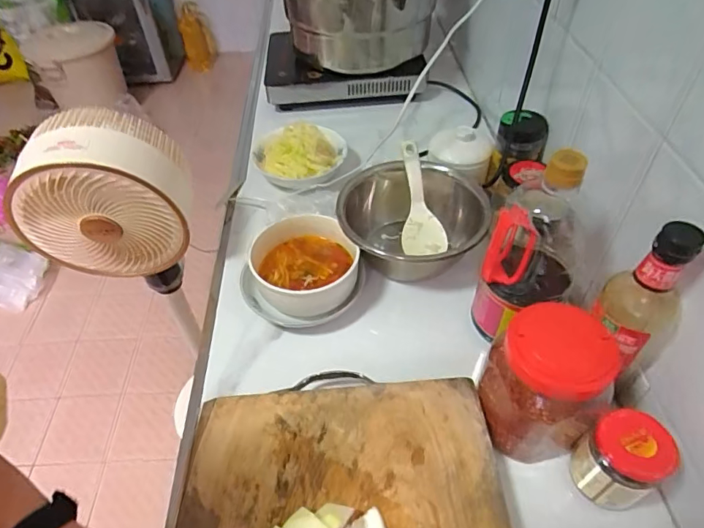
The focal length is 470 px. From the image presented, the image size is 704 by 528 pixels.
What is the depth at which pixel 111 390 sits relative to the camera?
1.354 metres

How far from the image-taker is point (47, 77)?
202.4cm

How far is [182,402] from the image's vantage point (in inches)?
51.74

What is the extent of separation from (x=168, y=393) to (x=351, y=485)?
3.371 feet

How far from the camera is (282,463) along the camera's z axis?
0.471m

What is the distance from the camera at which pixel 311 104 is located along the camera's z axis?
1.000 metres

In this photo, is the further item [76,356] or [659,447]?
[76,356]

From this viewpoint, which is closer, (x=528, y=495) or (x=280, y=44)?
(x=528, y=495)

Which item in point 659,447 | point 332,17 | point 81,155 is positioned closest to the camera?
point 659,447

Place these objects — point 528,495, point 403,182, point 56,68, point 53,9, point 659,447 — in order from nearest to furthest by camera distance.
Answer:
point 659,447 → point 528,495 → point 403,182 → point 56,68 → point 53,9

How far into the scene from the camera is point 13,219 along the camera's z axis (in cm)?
60.3

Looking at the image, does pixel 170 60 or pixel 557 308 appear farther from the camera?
pixel 170 60

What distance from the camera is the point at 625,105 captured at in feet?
1.930

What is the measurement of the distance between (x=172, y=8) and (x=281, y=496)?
2.535 metres

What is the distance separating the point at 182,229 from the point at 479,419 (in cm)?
45.1

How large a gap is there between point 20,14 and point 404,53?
6.381ft

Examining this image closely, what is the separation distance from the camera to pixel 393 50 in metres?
0.936

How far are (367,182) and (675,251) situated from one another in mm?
412

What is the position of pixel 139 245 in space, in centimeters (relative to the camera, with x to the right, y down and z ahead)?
(-31.2, -2.7, 67.4)

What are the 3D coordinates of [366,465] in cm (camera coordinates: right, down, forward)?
(1.4, 20.5, 47.1)

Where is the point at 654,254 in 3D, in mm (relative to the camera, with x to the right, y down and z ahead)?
(253, -8, 406)

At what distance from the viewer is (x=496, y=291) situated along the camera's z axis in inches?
21.71

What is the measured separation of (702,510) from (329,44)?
886 millimetres
